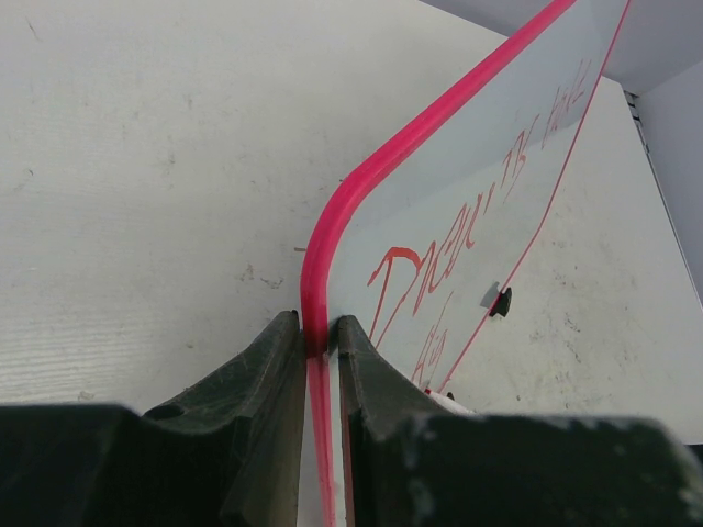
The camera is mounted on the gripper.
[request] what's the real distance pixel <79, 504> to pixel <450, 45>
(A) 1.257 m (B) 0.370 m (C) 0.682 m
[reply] (C) 0.682 m
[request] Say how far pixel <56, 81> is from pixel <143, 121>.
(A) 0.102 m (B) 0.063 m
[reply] (B) 0.063 m
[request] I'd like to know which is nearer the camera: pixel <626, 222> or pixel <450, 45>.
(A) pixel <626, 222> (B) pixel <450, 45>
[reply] (B) pixel <450, 45>
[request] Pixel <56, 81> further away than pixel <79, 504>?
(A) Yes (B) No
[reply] (A) Yes
